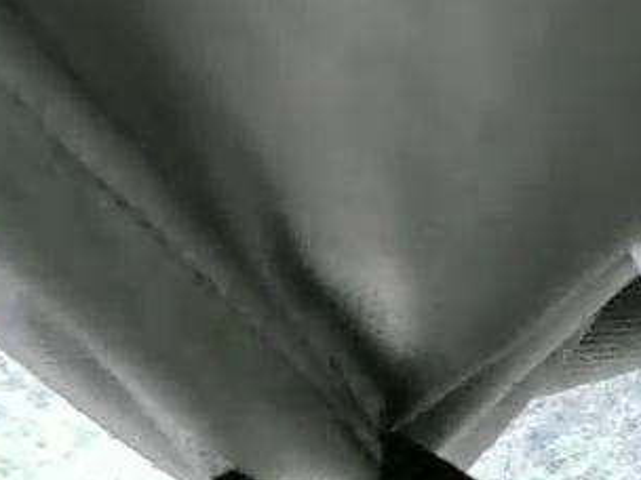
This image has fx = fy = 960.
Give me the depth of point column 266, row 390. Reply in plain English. It's about 12.7 cm away.
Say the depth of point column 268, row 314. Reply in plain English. 13.3 cm from the camera.
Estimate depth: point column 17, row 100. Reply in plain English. Close to 11.7 cm.
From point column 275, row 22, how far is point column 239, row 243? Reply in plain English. 3.0 cm or so.
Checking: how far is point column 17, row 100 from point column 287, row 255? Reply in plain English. Looks like 4.1 cm.
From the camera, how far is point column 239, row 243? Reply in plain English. About 13.2 cm from the camera.
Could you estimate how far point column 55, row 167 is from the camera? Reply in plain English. It's roughly 12.0 cm from the lens.
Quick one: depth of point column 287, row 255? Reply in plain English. 13.6 cm, roughly.
